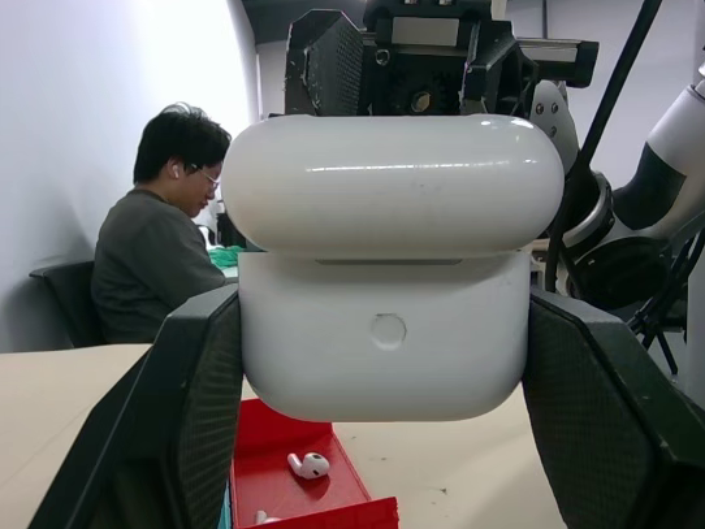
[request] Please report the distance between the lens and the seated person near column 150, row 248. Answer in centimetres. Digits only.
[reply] 94.4
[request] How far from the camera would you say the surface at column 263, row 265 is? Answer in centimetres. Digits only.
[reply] 8.7
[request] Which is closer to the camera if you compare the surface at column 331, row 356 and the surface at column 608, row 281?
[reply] surface at column 331, row 356
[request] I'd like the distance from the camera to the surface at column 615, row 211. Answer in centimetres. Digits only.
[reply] 34.2
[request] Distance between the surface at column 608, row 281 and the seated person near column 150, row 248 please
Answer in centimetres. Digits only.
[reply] 81.3
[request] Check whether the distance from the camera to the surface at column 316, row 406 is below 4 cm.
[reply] Nope
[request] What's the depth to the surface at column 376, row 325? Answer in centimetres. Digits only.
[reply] 8.5
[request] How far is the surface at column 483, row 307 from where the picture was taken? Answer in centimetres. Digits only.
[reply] 8.4
